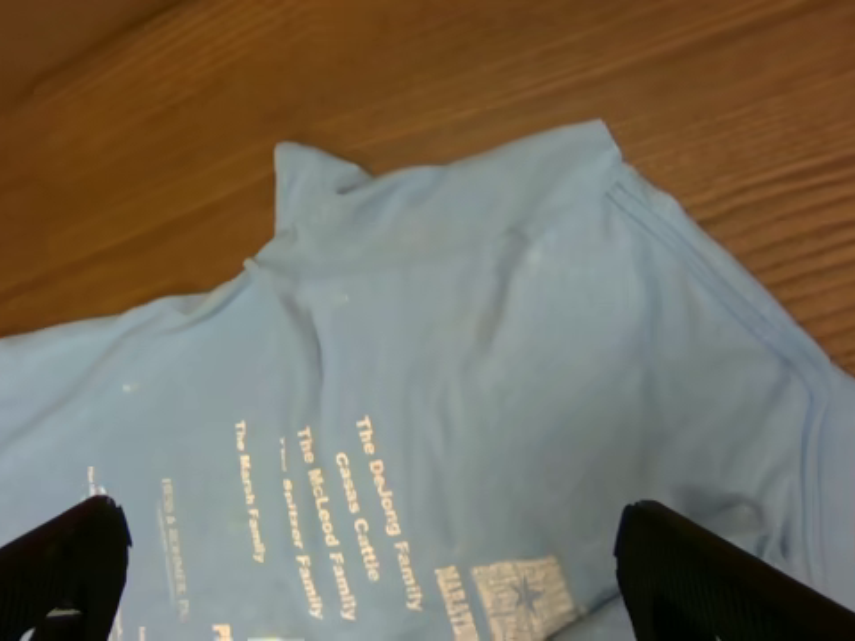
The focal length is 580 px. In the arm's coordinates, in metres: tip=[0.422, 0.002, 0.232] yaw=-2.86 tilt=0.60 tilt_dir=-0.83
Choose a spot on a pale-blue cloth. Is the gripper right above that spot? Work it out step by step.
Pale-blue cloth: at (488, 362)
Going straight down, the gripper lands at: (495, 426)
Offset right in the image ≈ -0.003 m
Offset up in the image ≈ 0.035 m
Image right, in the arm's axes = (cos(yaw), sin(yaw)) = (cos(-2.86), sin(-2.86)) = (-0.961, -0.278)
Image up, in the arm's axes = (-sin(yaw), cos(yaw)) = (0.278, -0.961)
Move = offset right × image right + offset up × image up = -0.003 × (-0.961, -0.278) + 0.035 × (0.278, -0.961) = (0.013, -0.033) m
Goal = tip + move = (0.422, 0.002) + (0.013, -0.033) = (0.435, -0.031) m
Distance to move = √(0.013² + (-0.033)²) = 0.035 m
Lined up (within 0.02 m)? 0.035 ≥ 0.02, so no
